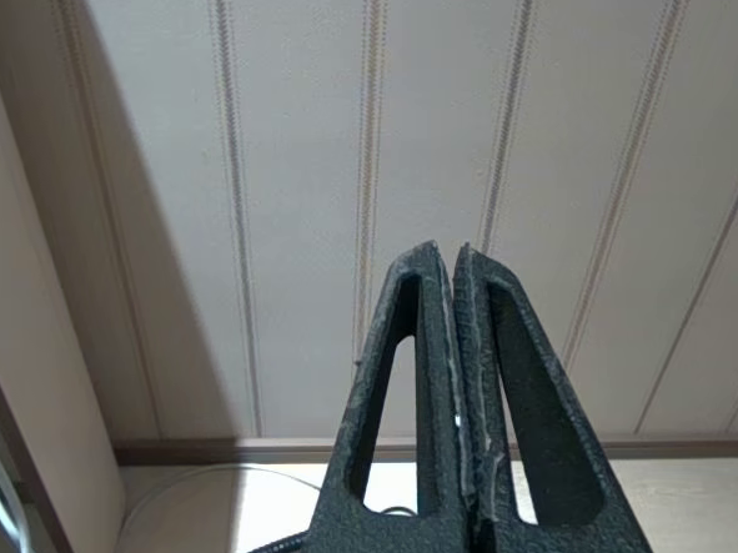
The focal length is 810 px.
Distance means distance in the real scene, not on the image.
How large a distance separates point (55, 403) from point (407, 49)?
0.45 metres

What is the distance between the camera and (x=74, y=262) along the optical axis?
781mm

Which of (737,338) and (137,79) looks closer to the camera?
(137,79)

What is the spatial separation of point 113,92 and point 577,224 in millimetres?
426

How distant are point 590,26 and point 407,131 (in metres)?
0.17

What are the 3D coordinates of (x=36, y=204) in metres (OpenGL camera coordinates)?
(-0.300, 0.065, -0.732)

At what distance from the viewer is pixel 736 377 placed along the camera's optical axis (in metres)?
0.92

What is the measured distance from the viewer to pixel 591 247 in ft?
2.55

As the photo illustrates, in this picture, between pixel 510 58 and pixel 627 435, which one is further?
pixel 627 435

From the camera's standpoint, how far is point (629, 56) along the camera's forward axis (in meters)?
0.65

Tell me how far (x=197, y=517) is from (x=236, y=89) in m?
0.55

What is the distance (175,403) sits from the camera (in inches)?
36.02

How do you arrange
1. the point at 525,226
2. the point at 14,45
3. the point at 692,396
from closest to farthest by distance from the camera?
the point at 14,45
the point at 525,226
the point at 692,396

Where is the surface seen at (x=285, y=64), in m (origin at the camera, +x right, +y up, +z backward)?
(-0.066, 0.166, -0.641)

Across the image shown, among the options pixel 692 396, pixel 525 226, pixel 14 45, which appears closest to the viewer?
pixel 14 45

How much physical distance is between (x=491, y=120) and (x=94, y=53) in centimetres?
32.2

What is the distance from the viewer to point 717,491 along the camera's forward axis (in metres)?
1.02

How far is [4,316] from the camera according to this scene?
2.061ft

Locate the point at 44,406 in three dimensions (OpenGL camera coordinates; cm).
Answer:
(-28.8, -11.6, -71.3)

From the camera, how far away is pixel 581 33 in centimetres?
63.2

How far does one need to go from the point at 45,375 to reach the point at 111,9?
0.33 metres

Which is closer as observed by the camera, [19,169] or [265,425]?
[19,169]

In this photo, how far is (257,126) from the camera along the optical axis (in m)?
0.68
